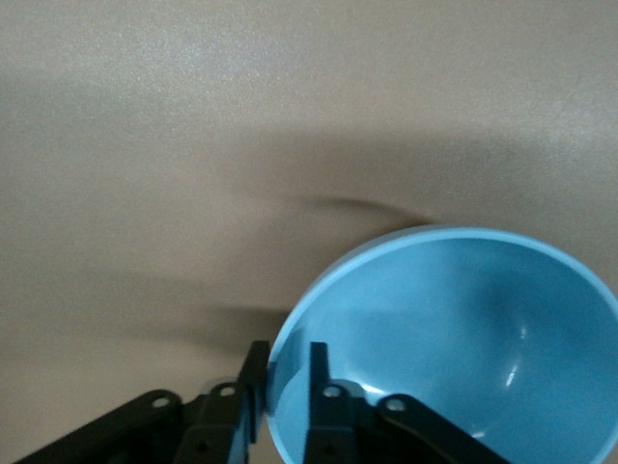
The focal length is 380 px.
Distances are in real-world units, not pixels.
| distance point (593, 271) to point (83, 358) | 26.7 cm |
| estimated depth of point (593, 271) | 18.2 cm |
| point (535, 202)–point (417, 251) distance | 6.1 cm |
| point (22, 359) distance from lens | 20.2 cm |
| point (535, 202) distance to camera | 17.2 cm |
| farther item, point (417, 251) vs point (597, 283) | point (417, 251) |
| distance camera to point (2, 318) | 19.4 cm |
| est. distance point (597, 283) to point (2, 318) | 26.8 cm |
